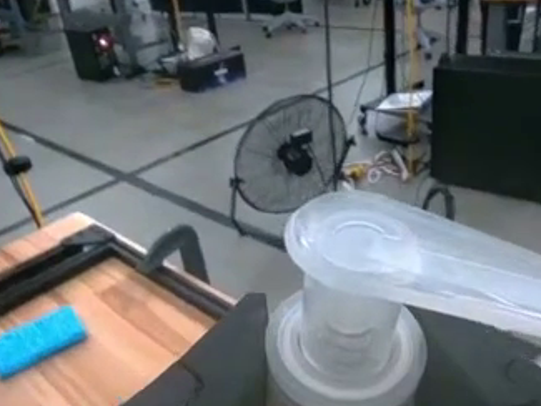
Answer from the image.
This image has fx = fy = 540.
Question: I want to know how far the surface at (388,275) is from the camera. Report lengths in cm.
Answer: It's roughly 7.6 centimeters from the lens.

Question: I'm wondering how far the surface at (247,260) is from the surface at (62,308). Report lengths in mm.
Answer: About 1582 millimeters.

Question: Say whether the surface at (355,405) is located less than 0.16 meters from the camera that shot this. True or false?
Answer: true

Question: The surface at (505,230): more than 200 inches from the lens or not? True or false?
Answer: false

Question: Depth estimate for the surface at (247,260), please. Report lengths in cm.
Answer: 224.3 centimeters or so.

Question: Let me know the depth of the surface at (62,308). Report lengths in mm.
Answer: Somewhere near 673 millimeters.

